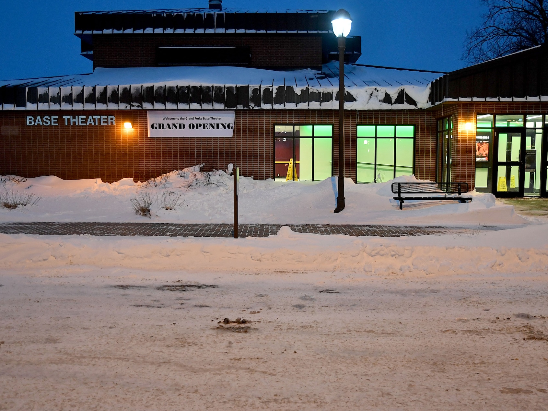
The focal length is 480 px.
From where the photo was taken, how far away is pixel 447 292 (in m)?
6.29

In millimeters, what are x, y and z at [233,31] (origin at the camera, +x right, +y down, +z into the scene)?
(-2190, -9342, 25990)

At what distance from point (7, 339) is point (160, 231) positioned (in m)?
6.69

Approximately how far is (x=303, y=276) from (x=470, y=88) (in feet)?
45.5

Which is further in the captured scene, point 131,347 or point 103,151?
point 103,151

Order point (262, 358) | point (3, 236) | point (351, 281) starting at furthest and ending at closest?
point (3, 236)
point (351, 281)
point (262, 358)

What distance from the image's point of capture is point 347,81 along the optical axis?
76.4 feet

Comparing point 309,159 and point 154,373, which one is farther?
point 309,159

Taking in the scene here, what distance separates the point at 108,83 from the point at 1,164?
642cm

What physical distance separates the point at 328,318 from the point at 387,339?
0.79 metres

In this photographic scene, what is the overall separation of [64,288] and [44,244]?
2.29 m

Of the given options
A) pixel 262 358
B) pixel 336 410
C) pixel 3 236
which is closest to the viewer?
pixel 336 410

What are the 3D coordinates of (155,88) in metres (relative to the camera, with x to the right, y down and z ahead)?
(-5.26, -5.16, 21.47)

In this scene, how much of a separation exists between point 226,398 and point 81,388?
110 centimetres

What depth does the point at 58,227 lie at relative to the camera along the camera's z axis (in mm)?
12075

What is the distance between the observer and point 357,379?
12.4 feet

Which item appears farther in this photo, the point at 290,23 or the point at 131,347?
the point at 290,23

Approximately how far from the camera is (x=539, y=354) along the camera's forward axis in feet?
13.8

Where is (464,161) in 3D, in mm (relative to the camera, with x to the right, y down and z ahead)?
(7471, -1725, 18919)

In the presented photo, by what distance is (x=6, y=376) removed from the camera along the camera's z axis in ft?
12.6

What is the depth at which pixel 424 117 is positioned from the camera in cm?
2219

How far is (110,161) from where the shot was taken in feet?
74.6

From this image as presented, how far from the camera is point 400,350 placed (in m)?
4.35
